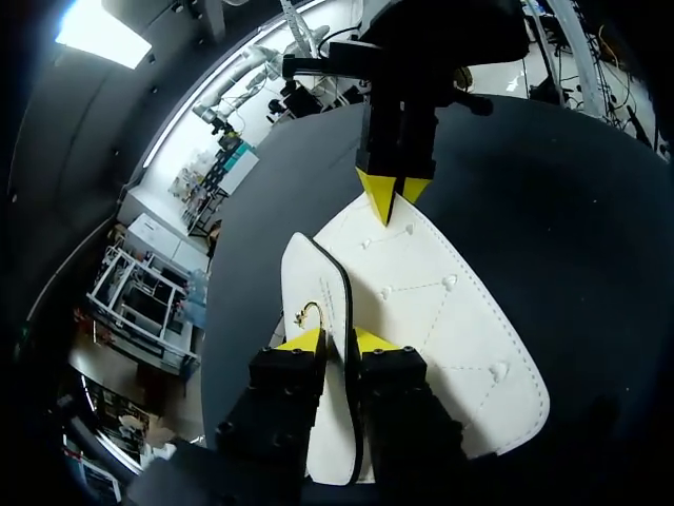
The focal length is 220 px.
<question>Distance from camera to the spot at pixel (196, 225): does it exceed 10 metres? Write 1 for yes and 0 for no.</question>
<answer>0</answer>
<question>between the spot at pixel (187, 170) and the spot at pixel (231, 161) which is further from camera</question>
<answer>the spot at pixel (187, 170)</answer>
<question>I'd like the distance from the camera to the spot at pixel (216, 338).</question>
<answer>0.38 metres</answer>
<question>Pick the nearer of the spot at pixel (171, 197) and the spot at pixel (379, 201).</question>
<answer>the spot at pixel (379, 201)</answer>
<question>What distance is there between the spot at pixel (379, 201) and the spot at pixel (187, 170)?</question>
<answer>6.02 metres</answer>
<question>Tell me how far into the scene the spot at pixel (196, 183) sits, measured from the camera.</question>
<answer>4.68 metres</answer>
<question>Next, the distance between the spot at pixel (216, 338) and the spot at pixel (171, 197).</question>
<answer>6.01 metres</answer>
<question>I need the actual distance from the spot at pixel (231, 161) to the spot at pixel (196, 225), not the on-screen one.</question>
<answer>3.91 metres</answer>
